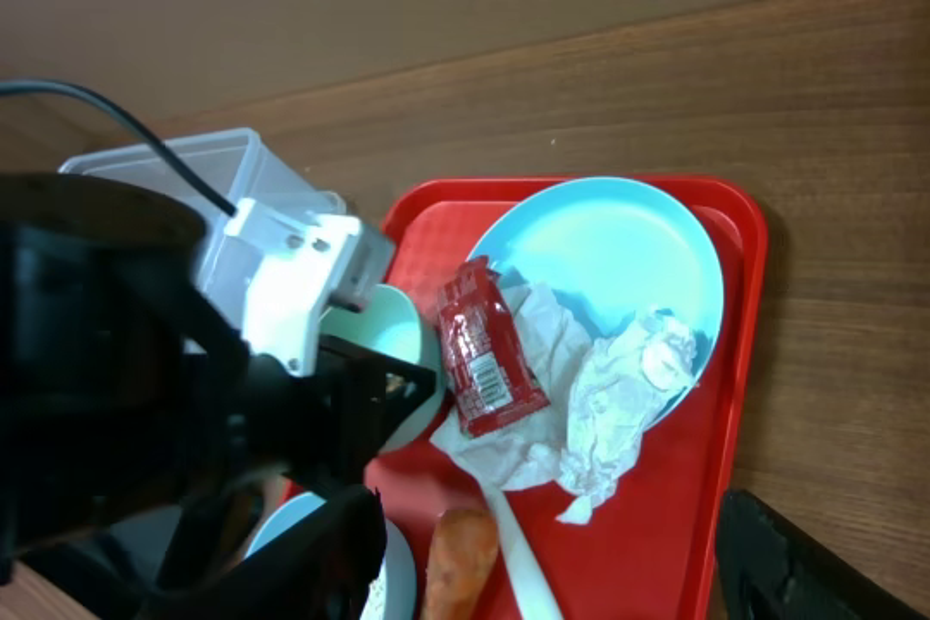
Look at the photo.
Give the fingertip-relative position of the red tray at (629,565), gripper frame.
=> Move 45 mm right, 181 mm down and 145 mm forward.
how much left or right till im lined up with the red wrapper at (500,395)
=> My estimate is 28 mm left.
Sideways, where's the pale blue plate at (598,238) compared to the fingertips?
=> About 34 mm right.
Give the along-axis distance from the fingertip plane to the red wrapper.
=> Around 207 mm to go.
